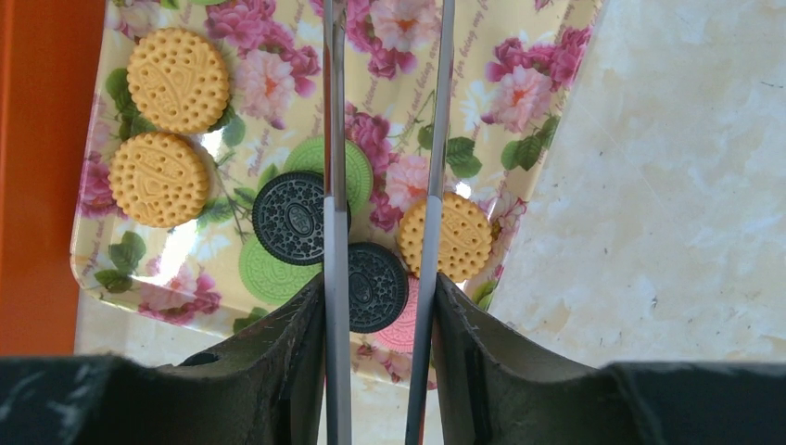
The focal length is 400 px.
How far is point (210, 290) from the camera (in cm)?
22.2
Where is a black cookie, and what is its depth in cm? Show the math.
Position in the image: (377, 273)
Opposite edges: (377, 244), (379, 329)
Apparent span = √((379 − 377)² + (329 − 244)²) = 85 px
Physical span ≈ 4.3 cm
Distance = focal length × physical span ÷ apparent span = 400 × 4.3 ÷ 85 = 20.2 cm
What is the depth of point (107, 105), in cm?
19.1
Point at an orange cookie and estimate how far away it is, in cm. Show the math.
Position in the image: (159, 181)
Opposite edges: (109, 179), (208, 179)
Apparent span = 208 − 109 = 99 px
Physical span ≈ 4.9 cm
Distance = focal length × physical span ÷ apparent span = 400 × 4.9 ÷ 99 = 19.8 cm
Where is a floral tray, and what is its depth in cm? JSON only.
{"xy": [159, 273], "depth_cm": 22.0}
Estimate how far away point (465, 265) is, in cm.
20.8
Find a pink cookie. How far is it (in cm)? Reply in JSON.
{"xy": [394, 337], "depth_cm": 22.7}
